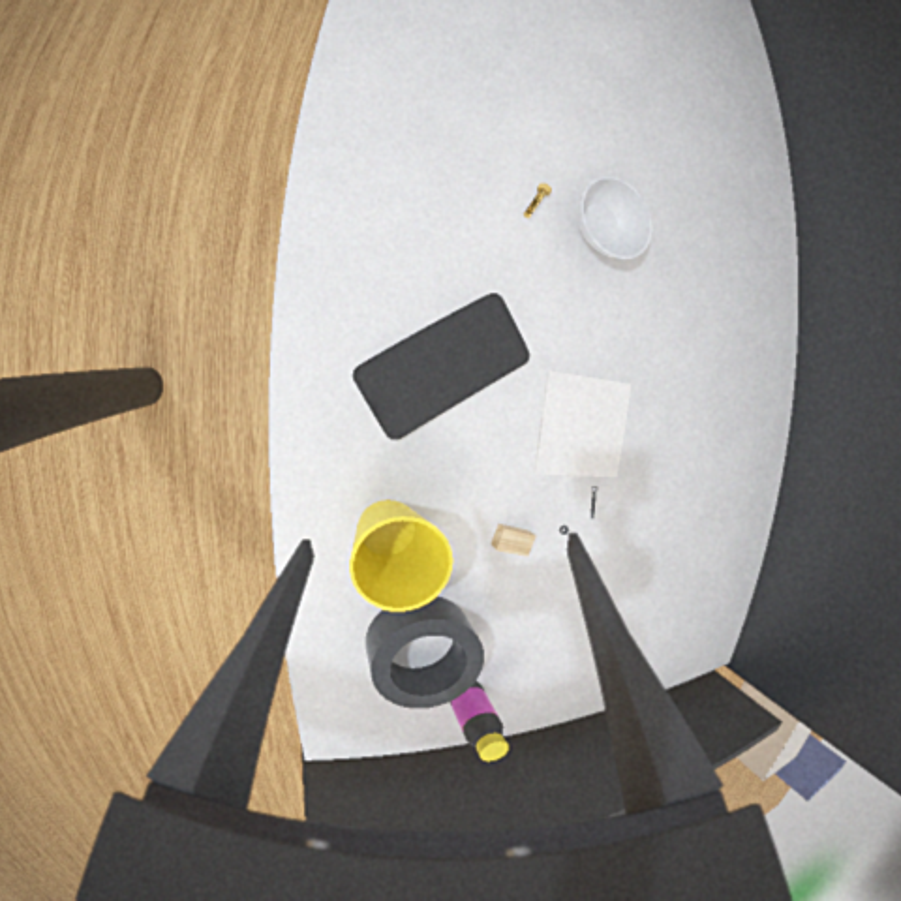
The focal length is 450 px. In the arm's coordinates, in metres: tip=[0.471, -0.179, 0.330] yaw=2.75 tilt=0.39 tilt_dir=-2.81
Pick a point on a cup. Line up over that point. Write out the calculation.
Cup: pixel (398, 558)
Going straight down, the gripper lands at: (368, 432)
Error right in the picture ≈ 0.017 m
Error up in the picture ≈ -0.116 m
Picture right, in the arm's axes = (cos(yaw), sin(yaw)) = (cos(2.75), sin(2.75)) = (-0.924, 0.382)
Picture up, in the arm's axes = (-sin(yaw), cos(yaw)) = (-0.382, -0.924)
Move = error right * picture right + error up * picture up = 0.017 * (-0.924, 0.382) + (-0.116) * (-0.382, -0.924) = (0.029, 0.114) m
Goal = tip + move = (0.471, -0.179) + (0.029, 0.114) = (0.500, -0.065) m
Length of the move = sqrt(0.029^2 + 0.114^2) = 0.118 m
Lined up to begin with (within 0.02 m)? 0.118 >= 0.02, so no
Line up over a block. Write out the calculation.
Block: pixel (513, 539)
Going straight down, the gripper lands at: (368, 432)
Error right in the picture ≈ 0.128 m
Error up in the picture ≈ -0.115 m
Picture right, in the arm's axes = (cos(yaw), sin(yaw)) = (cos(2.75), sin(2.75)) = (-0.924, 0.382)
Picture up, in the arm's axes = (-sin(yaw), cos(yaw)) = (-0.382, -0.924)
Move = error right * picture right + error up * picture up = 0.128 * (-0.924, 0.382) + (-0.115) * (-0.382, -0.924) = (-0.074, 0.155) m
Goal = tip + move = (0.471, -0.179) + (-0.074, 0.155) = (0.397, -0.024) m
Length of the move = sqrt((-0.074)^2 + 0.155^2) = 0.172 m
Lined up to begin with (within 0.02 m)? 0.172 >= 0.02, so no
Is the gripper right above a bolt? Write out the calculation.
Bolt: pixel (537, 198)
Going straight down, the gripper lands at: (368, 432)
Error right in the picture ≈ 0.167 m
Error up in the picture ≈ 0.216 m
Picture right, in the arm's axes = (cos(yaw), sin(yaw)) = (cos(2.75), sin(2.75)) = (-0.924, 0.382)
Picture up, in the arm's axes = (-sin(yaw), cos(yaw)) = (-0.382, -0.924)
Move = error right * picture right + error up * picture up = 0.167 * (-0.924, 0.382) + 0.216 * (-0.382, -0.924) = (-0.237, -0.136) m
Goal = tip + move = (0.471, -0.179) + (-0.237, -0.136) = (0.234, -0.315) m
Length of the move = sqrt((-0.237)^2 + (-0.136)^2) = 0.273 m
Lined up (within 0.02 m)? 0.273 >= 0.02, so no
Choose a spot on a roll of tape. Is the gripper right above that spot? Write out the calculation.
Roll of tape: pixel (432, 676)
Going straight down, the gripper lands at: (368, 432)
Error right in the picture ≈ 0.037 m
Error up in the picture ≈ -0.260 m
Picture right, in the arm's axes = (cos(yaw), sin(yaw)) = (cos(2.75), sin(2.75)) = (-0.924, 0.382)
Picture up, in the arm's axes = (-sin(yaw), cos(yaw)) = (-0.382, -0.924)
Move = error right * picture right + error up * picture up = 0.037 * (-0.924, 0.382) + (-0.260) * (-0.382, -0.924) = (0.065, 0.254) m
Goal = tip + move = (0.471, -0.179) + (0.065, 0.254) = (0.536, 0.075) m
Length of the move = sqrt(0.065^2 + 0.254^2) = 0.262 m
Lined up (within 0.02 m)? 0.262 >= 0.02, so no
